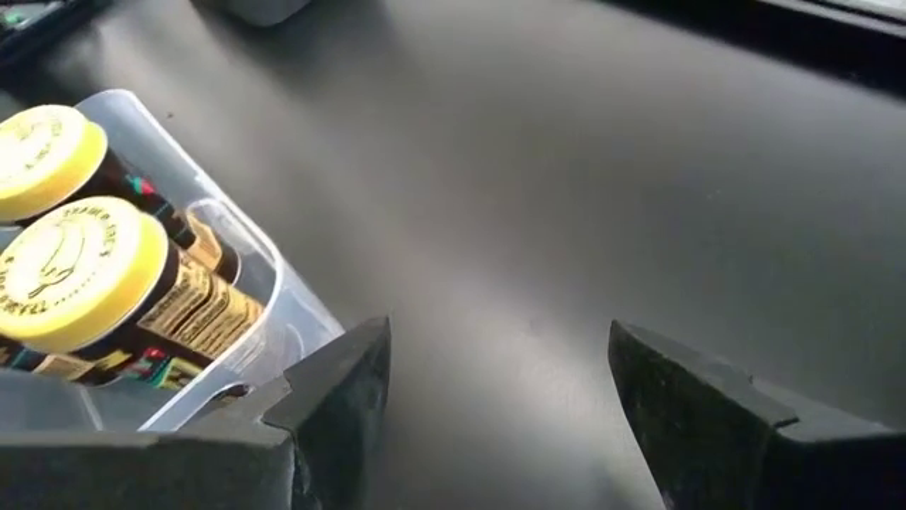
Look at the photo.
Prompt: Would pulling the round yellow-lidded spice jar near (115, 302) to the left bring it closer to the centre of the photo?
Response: no

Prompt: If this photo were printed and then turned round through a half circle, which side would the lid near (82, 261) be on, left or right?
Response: right

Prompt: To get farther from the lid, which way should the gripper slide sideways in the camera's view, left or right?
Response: right

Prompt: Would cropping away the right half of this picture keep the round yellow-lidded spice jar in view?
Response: yes

